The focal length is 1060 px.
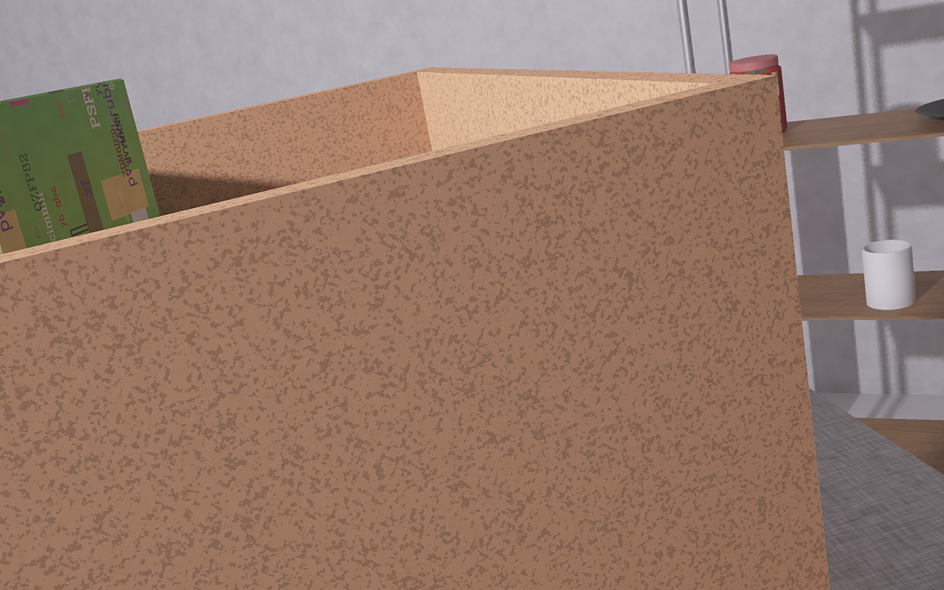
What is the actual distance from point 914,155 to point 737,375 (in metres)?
2.35

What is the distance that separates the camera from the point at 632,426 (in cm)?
28.2

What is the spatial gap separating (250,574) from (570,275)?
0.350 ft

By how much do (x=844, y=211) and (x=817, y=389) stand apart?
1.558 feet

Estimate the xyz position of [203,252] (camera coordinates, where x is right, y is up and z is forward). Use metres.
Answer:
(-0.060, 0.009, 0.235)

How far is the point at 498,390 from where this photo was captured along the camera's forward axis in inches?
10.49

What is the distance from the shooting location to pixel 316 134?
0.53 metres

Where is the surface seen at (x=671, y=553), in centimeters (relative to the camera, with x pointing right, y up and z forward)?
(5.5, -7.2, 29.5)

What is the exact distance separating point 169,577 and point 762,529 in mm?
163

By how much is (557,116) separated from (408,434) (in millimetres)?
165

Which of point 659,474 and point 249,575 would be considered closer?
point 249,575

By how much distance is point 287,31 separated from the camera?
10.159ft

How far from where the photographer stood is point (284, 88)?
3.17m

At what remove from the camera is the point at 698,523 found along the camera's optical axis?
29.6 centimetres

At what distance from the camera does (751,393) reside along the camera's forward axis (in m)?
0.29

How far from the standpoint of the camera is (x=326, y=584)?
262mm

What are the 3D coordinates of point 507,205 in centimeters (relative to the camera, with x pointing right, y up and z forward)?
(0.8, 2.2, 25.7)

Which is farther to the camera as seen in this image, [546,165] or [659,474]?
[659,474]

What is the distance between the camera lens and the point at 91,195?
377 mm

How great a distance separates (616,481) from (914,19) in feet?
7.67
